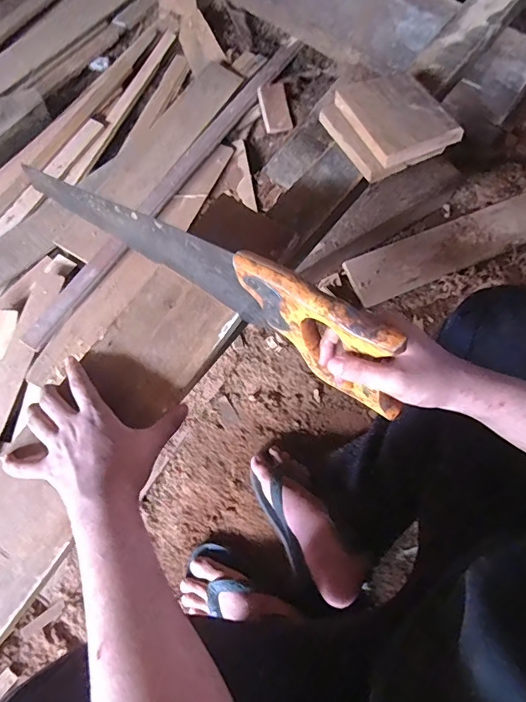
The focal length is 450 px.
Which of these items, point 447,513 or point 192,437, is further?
point 192,437

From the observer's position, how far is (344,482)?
26.61 inches

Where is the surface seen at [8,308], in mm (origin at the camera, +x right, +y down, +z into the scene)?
(-469, -78, 834)

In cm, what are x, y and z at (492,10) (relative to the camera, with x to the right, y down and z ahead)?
(35.9, -53.3, 70.7)

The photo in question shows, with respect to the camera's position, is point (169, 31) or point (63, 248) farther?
point (169, 31)

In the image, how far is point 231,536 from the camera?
0.723m

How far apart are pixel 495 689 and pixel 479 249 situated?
79.7 centimetres

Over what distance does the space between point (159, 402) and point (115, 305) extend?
422mm

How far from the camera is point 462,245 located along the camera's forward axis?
879 mm

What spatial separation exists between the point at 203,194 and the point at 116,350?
1.835ft

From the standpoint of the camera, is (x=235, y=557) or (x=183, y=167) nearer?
(x=235, y=557)

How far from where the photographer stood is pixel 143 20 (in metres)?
1.157

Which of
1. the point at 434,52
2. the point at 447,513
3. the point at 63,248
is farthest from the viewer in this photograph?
the point at 63,248

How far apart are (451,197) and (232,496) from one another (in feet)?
2.415

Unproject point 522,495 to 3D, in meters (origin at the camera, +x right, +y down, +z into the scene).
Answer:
(0.331, 0.185, 0.576)

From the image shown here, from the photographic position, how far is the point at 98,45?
1.098 metres

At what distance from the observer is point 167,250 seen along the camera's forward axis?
1.655ft

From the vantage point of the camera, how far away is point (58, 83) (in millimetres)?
1026

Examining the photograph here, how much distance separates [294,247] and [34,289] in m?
0.557

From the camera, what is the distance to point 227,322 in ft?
1.660

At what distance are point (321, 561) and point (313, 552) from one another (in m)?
0.016

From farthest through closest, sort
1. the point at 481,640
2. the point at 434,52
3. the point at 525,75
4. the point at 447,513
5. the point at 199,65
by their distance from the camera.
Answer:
the point at 199,65, the point at 525,75, the point at 434,52, the point at 447,513, the point at 481,640

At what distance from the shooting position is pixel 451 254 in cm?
87.6
